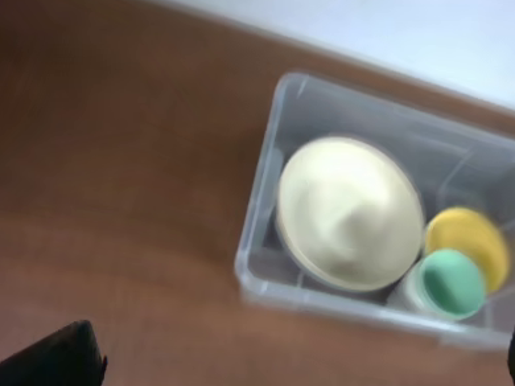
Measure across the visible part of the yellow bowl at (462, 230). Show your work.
Real size ~ 11.8 cm
Opposite edges: (431, 221), (508, 267)
Size in the image = sqrt((508 - 431)**2 + (267 - 221)**2) = 90 px
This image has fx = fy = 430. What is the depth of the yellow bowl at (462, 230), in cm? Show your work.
Distance from the camera = focal length * real size / size in the image = 430 * 11.8 / 90 = 56.4 cm
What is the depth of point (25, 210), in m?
0.51
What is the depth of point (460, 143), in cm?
59.6
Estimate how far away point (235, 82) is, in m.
0.67
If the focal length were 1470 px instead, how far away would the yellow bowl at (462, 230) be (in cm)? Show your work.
Distance from the camera = focal length * real size / size in the image = 1470 * 11.8 / 90 = 192.7 cm
